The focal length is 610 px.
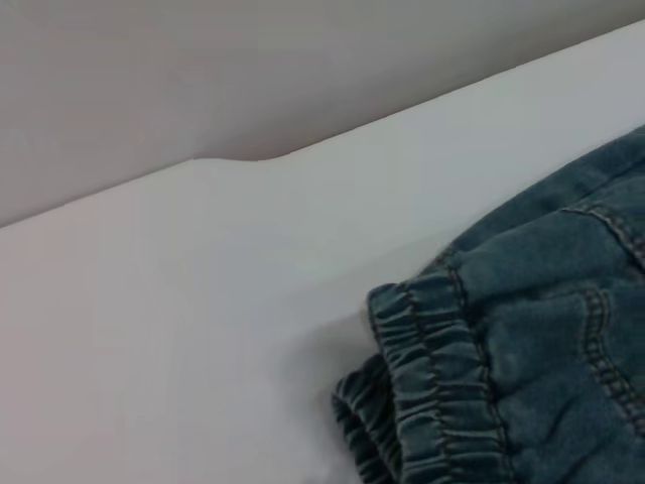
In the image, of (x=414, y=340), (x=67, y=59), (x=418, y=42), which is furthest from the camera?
(x=418, y=42)

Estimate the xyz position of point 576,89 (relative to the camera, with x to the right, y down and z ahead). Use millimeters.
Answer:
(152, -91, 361)

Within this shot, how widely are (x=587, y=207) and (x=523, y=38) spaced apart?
0.17m

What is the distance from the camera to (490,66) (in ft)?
1.37

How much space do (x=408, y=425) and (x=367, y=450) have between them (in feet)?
0.08

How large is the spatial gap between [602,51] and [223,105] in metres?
0.23

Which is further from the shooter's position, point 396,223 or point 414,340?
point 396,223

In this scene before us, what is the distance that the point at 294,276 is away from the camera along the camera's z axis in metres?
0.31

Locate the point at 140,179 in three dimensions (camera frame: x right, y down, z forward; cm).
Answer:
(-10.4, -3.9, 36.5)

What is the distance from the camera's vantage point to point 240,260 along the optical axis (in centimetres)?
32.0

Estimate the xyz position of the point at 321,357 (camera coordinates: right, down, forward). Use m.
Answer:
(0.003, 0.052, 0.284)

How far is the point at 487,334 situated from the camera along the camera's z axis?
0.831ft

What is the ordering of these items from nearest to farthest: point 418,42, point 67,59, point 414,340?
point 414,340 < point 67,59 < point 418,42

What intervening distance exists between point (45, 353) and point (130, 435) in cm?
6.6

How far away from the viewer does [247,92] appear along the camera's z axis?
1.184ft

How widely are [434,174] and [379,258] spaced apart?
6.2cm

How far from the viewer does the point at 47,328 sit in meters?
0.31

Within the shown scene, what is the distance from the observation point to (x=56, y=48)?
299mm

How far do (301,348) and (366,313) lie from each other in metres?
0.04

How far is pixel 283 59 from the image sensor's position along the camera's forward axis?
1.159 ft

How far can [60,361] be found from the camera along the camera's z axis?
302 millimetres

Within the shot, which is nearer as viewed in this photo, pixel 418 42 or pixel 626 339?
pixel 626 339
